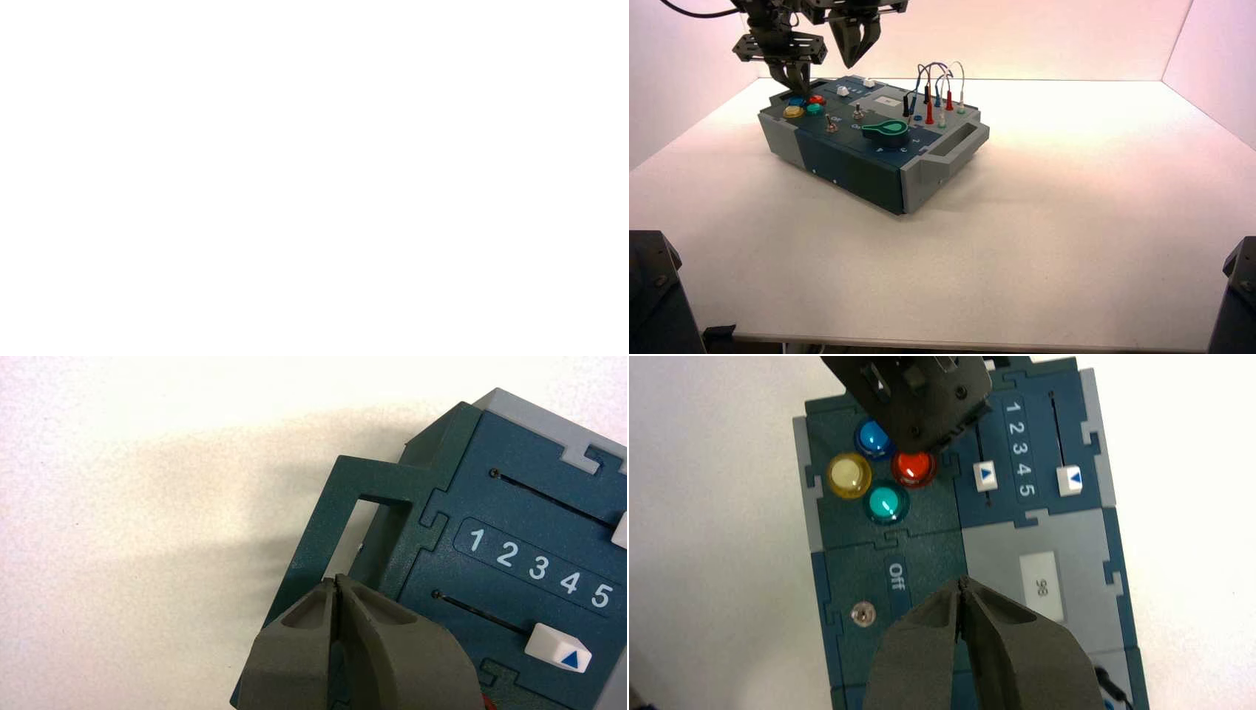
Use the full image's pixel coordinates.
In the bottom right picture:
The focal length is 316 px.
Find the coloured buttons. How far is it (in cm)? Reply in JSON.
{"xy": [883, 482], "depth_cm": 22.1}
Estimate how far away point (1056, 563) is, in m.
0.22
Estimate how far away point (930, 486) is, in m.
0.22
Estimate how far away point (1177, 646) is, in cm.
29.8
